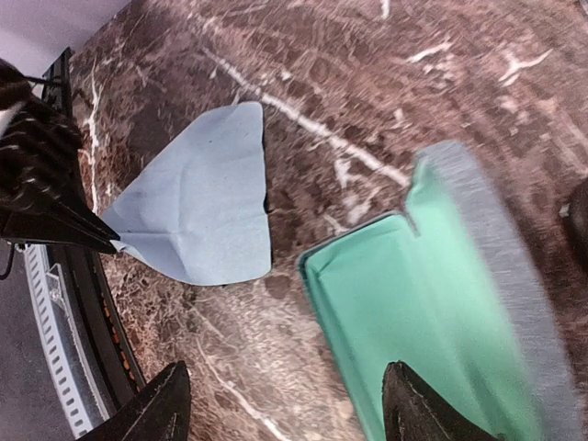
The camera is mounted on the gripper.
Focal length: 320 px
I want to know how far the point at (51, 390) is from the camera.
(A) 22.5 centimetres
(B) 33.8 centimetres
Answer: (A) 22.5 centimetres
What's the depth to the point at (240, 106)?
(A) 42.3 centimetres
(B) 13.1 centimetres
(C) 23.5 centimetres
Answer: (C) 23.5 centimetres
Tell me whether the point at (335, 311) is closer to the camera than the point at (197, 82).
(A) No
(B) Yes
Answer: (B) Yes
Estimate how far from the lens the point at (174, 246) is.
(A) 21.7 centimetres
(B) 11.7 centimetres
Answer: (A) 21.7 centimetres
